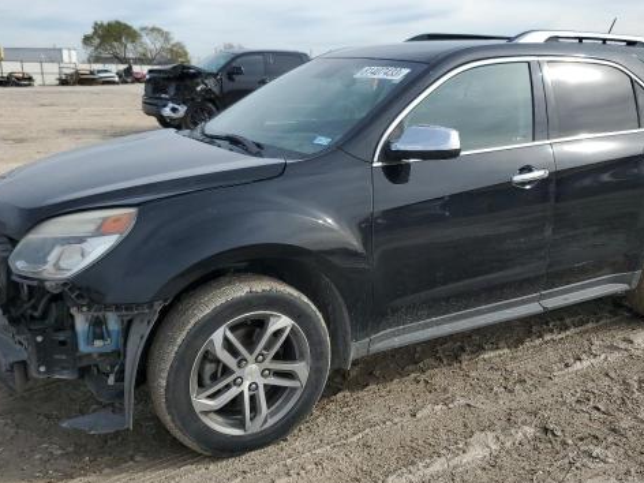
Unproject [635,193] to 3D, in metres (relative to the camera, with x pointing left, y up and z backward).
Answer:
(-1.86, 0.29, -4.05)

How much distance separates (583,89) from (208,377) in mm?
2649

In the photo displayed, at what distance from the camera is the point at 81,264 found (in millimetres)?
2799

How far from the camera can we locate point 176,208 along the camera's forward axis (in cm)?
291

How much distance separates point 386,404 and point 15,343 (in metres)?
1.77

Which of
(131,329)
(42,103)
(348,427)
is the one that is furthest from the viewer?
(42,103)

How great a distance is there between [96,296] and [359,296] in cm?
117

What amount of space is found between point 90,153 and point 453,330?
2126 mm

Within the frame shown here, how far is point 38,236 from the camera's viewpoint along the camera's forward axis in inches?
114

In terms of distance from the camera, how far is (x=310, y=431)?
11.1ft

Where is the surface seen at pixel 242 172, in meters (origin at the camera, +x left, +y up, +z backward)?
(0.35, 0.30, -3.11)

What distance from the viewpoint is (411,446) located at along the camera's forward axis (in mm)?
3215

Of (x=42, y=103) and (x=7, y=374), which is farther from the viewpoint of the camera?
(x=42, y=103)

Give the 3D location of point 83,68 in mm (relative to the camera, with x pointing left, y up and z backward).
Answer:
(19664, 14299, -59308)

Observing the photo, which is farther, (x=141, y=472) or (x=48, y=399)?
(x=48, y=399)

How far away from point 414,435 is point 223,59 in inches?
520

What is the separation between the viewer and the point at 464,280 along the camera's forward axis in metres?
3.57

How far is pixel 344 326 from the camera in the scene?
3314 millimetres

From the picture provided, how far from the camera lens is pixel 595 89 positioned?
4.02 meters

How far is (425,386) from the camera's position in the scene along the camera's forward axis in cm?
379

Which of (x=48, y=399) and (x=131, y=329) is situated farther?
(x=48, y=399)

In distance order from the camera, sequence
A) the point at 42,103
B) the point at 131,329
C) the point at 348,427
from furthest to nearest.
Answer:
the point at 42,103
the point at 348,427
the point at 131,329

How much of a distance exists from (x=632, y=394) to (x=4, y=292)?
3.13 meters
